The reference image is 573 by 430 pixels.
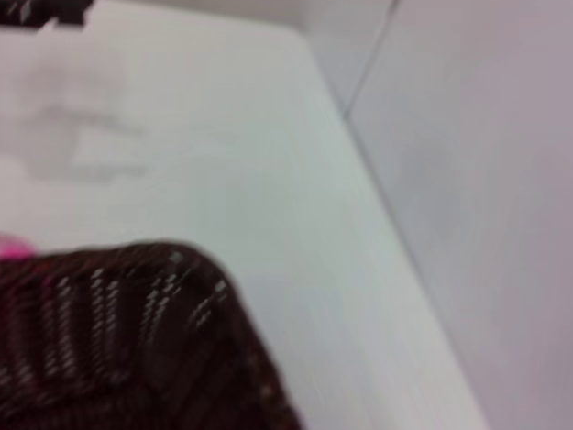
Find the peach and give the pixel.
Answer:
(5, 246)

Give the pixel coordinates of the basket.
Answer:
(128, 342)

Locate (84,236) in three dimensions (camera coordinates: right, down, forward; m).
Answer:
(-0.155, 0.016, 0.430)

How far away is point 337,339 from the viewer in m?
0.42

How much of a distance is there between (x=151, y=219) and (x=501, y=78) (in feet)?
0.94

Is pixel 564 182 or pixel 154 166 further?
pixel 154 166

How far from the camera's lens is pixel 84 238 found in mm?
429

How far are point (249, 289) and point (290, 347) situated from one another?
0.186ft

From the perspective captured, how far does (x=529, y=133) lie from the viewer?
14.74 inches

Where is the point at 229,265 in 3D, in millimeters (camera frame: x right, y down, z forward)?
(-45, 40, 444)

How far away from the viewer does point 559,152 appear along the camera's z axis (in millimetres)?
351

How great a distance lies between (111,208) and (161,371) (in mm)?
141

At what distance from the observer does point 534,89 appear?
0.37 metres

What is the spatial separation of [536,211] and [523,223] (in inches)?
0.54

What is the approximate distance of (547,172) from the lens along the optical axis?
0.36m

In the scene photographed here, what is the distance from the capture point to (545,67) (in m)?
0.36

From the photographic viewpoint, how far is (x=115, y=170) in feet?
1.58

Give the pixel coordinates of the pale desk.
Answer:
(219, 130)

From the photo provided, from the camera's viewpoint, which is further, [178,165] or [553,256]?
[178,165]
